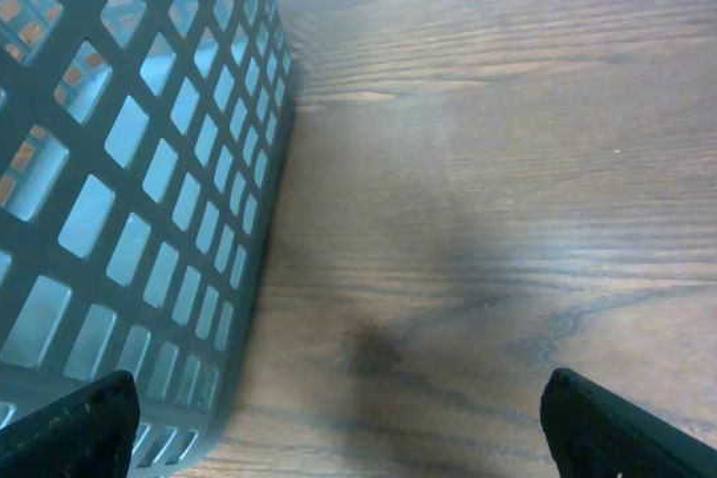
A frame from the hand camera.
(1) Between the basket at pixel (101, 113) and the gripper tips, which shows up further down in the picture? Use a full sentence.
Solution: In the picture, the gripper tips appear further down.
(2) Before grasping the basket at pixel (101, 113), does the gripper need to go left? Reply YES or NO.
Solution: YES
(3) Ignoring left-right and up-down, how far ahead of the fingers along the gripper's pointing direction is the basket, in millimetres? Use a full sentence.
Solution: The along-axis distance from the fingertips to the basket works out to 70 mm.
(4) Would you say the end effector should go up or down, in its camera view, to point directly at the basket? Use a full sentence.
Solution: In the wrist camera frame, the gripper points at the basket by going up.
